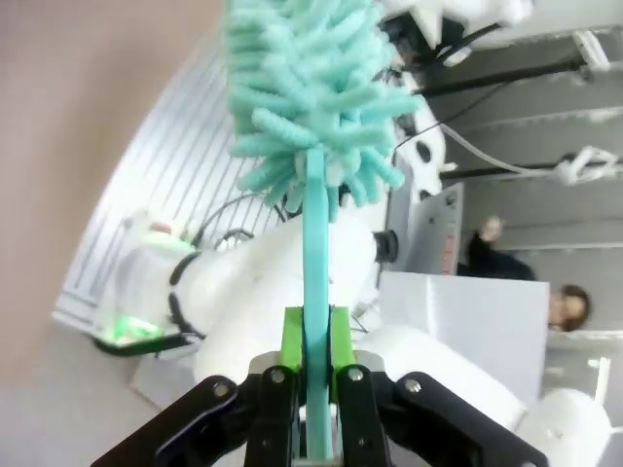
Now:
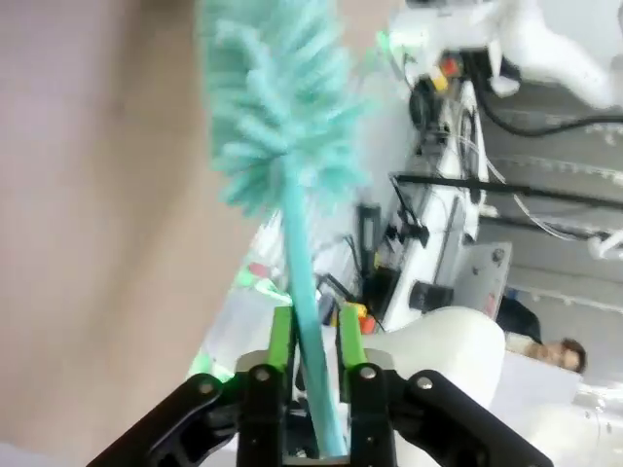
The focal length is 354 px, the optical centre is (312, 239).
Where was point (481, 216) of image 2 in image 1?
[440, 173]
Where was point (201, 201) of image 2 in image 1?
[62, 145]
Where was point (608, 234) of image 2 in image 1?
[574, 155]
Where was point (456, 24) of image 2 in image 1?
out of view
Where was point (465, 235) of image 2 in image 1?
[421, 192]
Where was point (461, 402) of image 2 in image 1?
on the gripper
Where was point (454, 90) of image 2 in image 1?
hidden
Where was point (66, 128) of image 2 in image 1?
out of view
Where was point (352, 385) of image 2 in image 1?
on the gripper
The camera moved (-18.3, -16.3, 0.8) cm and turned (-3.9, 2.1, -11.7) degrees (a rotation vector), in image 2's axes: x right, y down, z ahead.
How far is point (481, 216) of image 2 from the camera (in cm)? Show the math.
Same point in image 1: (440, 173)
Lens distortion: too large to triangulate
Depth by eye ≈ 142.7 cm
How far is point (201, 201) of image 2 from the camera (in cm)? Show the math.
Same point in image 1: (62, 145)
Lens distortion: too large to triangulate
Depth by eye ≈ 31.8 cm
